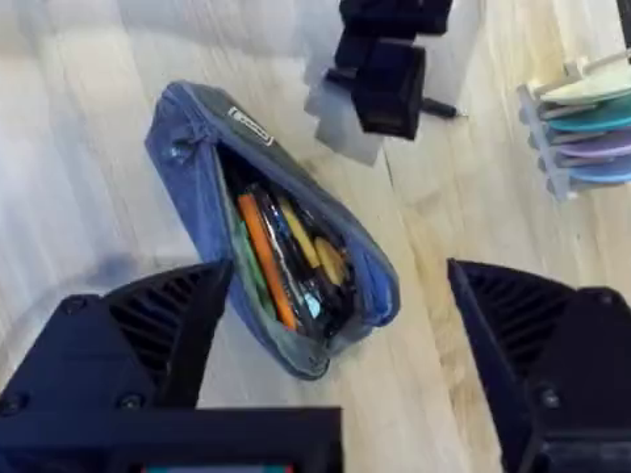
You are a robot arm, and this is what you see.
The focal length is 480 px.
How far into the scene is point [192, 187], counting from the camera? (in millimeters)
about 332 millimeters

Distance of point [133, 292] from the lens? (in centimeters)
about 15.5 centimeters

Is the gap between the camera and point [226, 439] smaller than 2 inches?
no

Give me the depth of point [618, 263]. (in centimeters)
about 51.1 centimeters

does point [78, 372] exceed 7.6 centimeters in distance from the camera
yes

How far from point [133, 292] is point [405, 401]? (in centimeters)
about 34.4 centimeters

